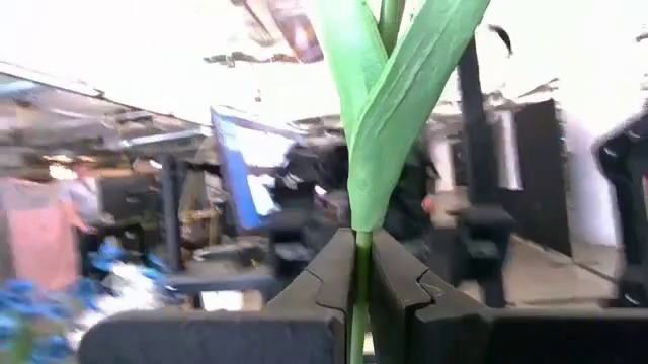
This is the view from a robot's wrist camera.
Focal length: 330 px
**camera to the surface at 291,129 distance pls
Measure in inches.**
Close to 59.1in.

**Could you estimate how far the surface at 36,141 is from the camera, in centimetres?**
It's roughly 419.8cm from the lens.

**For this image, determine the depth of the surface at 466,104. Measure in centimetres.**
The camera is 59.3cm from the surface at 466,104.

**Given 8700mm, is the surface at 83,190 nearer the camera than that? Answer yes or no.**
yes

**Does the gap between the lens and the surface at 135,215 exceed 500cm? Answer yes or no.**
no

